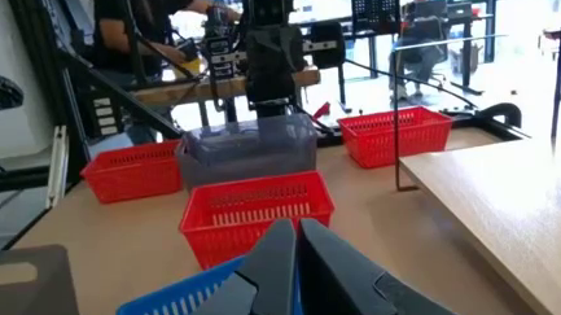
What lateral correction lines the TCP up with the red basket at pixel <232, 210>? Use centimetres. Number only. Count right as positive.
-5.0
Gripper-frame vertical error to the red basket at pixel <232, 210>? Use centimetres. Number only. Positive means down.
16.0
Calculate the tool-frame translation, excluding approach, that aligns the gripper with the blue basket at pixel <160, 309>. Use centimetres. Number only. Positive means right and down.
-8.6, 13.9
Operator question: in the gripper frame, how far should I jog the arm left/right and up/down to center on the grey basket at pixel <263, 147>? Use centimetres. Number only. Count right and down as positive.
-1.4, 10.4
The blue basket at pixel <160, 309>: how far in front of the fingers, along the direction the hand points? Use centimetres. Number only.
15.2
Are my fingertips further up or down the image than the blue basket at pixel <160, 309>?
up
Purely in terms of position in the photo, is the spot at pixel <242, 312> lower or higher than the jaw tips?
lower
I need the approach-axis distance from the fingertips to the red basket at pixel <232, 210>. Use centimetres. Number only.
35.8
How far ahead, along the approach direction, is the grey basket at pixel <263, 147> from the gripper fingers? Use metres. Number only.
0.429
